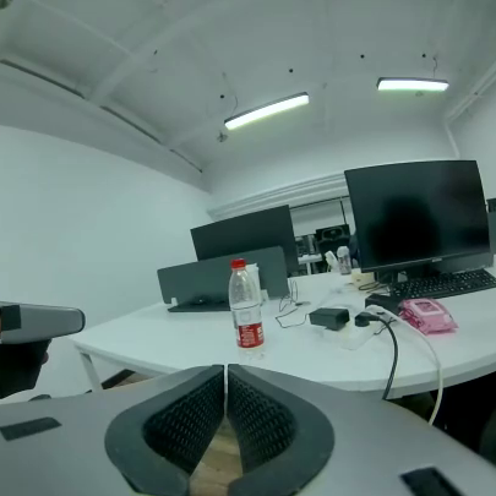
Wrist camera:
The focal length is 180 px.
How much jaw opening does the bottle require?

Roughly 0.068 m

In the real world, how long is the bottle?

Roughly 0.196 m

